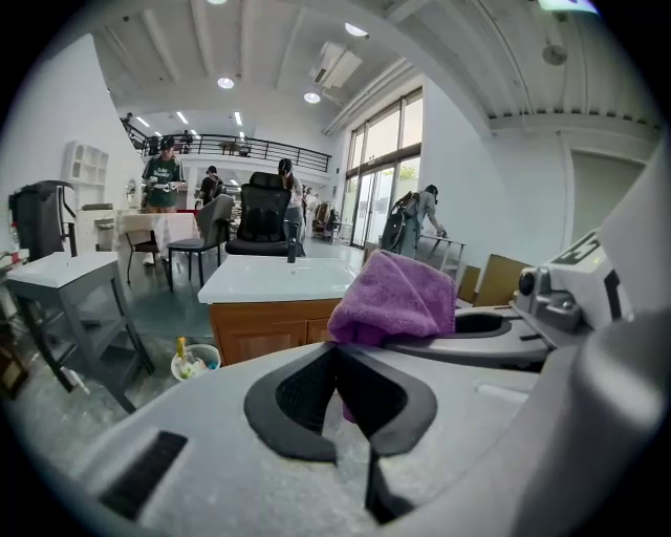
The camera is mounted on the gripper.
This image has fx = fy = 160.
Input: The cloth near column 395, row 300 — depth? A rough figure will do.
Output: Roughly 9 cm
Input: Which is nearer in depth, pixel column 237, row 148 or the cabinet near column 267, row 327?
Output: The cabinet near column 267, row 327
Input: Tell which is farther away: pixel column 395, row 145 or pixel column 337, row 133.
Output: Pixel column 337, row 133
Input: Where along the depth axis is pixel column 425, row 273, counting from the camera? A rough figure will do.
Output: Roughly 12 cm
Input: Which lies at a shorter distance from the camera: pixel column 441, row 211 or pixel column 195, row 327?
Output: Pixel column 195, row 327
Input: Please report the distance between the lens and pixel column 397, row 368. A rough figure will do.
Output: Roughly 7 cm
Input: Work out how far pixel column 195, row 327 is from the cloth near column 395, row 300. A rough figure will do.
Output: Roughly 117 cm
